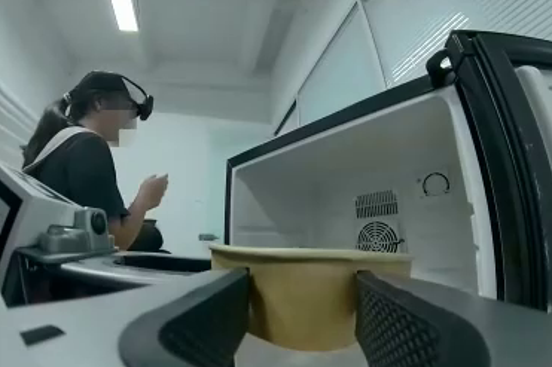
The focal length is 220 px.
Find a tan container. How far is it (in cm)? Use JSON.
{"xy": [302, 300], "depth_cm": 9.3}
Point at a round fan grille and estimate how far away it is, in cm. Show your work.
Position in the image: (375, 236)
Opposite edges: (357, 236), (398, 236)
Size in the image = 398 − 357 = 41 px
Physical size ≈ 7.7 cm
Depth = focal length × physical size / size in the image = 220 × 7.7 / 41 = 41.3 cm
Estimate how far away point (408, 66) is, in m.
0.87
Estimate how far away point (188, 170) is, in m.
2.48
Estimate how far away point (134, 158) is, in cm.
228.0
